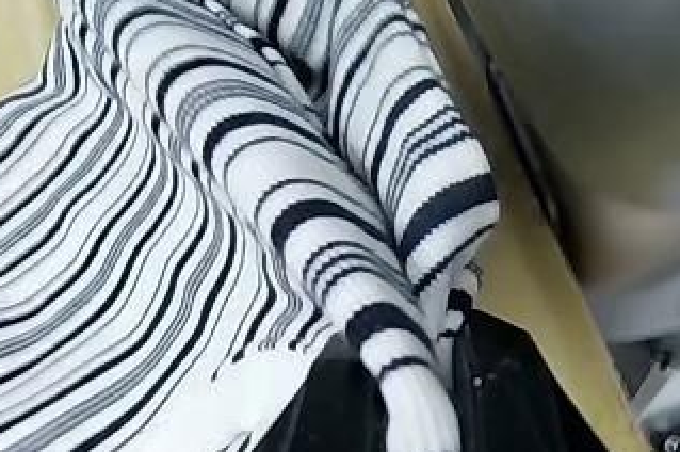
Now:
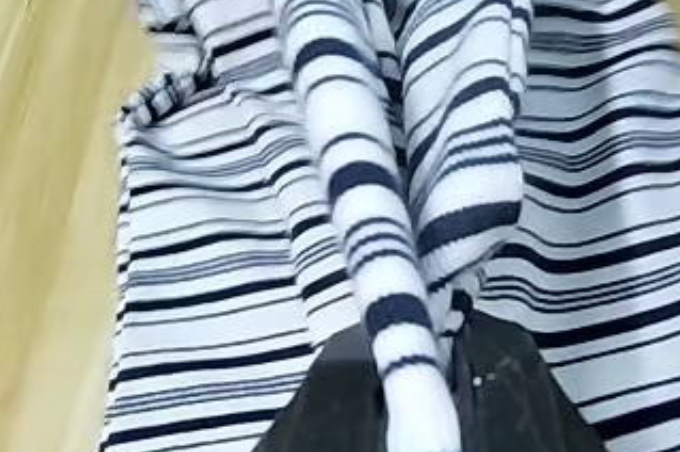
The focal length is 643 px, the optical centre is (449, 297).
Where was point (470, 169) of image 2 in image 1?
moved
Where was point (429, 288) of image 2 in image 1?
moved
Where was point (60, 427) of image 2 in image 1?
out of view
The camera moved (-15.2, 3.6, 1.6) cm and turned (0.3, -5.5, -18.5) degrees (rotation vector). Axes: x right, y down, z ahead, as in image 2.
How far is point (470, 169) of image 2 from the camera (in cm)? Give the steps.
Same point in image 1: it moved, so can't triangulate
Depth ≈ 9.1 cm
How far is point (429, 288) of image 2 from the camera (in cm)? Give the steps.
Same point in image 1: it moved, so can't triangulate
Depth ≈ 8.5 cm
